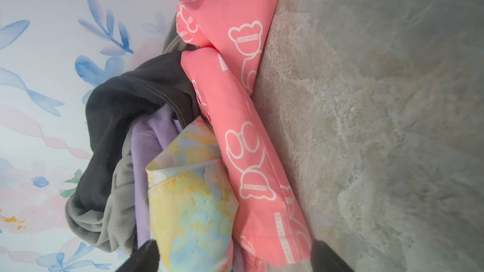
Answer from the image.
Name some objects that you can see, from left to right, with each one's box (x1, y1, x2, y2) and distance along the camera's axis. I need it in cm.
- gray ribbed cloth: [65, 117, 142, 255]; 18.3 cm
- black cloth: [73, 51, 199, 212]; 20.8 cm
- pink bear print cloth: [181, 48, 312, 266]; 16.2 cm

